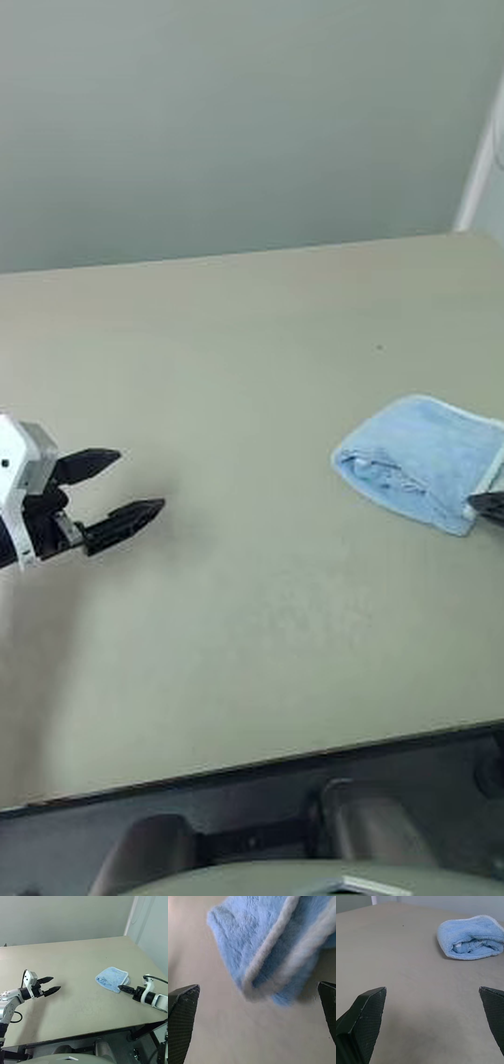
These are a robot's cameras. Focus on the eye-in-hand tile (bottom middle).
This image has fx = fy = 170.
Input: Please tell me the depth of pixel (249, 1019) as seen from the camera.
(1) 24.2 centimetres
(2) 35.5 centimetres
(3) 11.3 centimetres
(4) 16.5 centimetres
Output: (4)
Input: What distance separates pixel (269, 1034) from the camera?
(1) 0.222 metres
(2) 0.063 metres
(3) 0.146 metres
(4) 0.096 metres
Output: (3)
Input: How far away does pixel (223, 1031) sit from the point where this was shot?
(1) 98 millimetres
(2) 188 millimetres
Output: (2)
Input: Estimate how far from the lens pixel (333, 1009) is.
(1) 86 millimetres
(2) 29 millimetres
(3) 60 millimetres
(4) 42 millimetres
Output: (1)
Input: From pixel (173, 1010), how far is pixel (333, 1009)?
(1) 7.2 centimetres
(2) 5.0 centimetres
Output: (1)
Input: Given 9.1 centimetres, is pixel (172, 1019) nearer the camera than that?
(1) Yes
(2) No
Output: (1)
